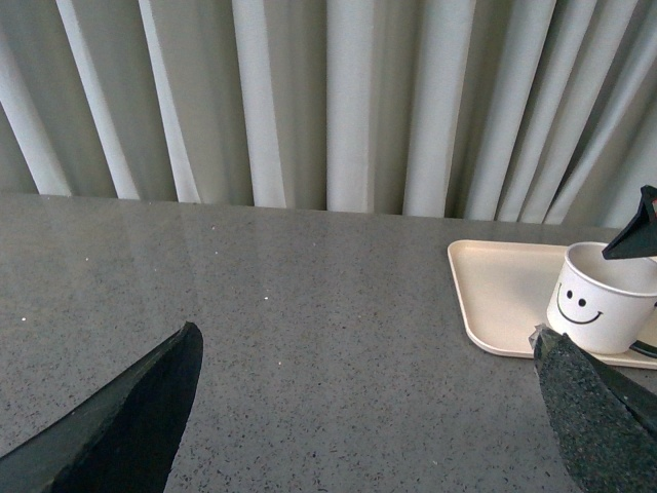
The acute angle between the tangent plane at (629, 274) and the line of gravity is 21 deg.
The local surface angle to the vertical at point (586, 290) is 6 deg.
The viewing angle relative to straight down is 59 deg.
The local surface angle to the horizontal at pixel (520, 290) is 1 deg.
